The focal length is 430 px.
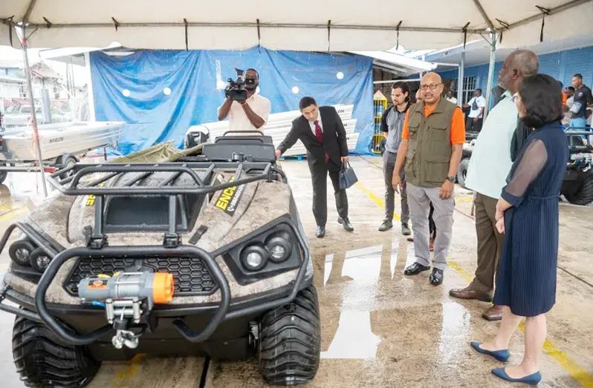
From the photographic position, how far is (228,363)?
269 cm

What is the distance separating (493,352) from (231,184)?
2.07 m

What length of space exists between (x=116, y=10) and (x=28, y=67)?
1221mm

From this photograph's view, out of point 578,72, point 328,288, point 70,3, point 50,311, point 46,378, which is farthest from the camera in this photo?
point 578,72

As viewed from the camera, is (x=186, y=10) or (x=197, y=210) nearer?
(x=197, y=210)

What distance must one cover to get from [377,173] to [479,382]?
308 inches

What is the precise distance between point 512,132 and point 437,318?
1.48 metres

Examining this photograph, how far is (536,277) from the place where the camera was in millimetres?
2355

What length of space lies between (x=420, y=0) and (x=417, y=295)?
10.6 feet

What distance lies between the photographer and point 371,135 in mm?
13117

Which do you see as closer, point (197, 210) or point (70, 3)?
point (197, 210)

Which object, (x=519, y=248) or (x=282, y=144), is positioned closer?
(x=519, y=248)

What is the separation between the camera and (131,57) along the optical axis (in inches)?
463

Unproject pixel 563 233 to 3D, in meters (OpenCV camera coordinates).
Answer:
(3.45, 0.51, 5.54)

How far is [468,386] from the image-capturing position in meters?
2.47

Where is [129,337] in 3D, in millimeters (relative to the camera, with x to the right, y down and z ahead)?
(-665, 572, 1706)

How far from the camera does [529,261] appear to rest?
2.36 m

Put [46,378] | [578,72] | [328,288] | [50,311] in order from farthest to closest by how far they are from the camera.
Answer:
1. [578,72]
2. [328,288]
3. [46,378]
4. [50,311]

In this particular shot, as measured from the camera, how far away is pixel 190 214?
1.98m

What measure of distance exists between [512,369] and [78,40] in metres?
5.45

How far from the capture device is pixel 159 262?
186 cm

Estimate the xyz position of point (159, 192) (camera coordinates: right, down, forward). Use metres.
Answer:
(-0.57, -0.01, 1.77)

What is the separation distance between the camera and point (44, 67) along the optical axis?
17.9 meters
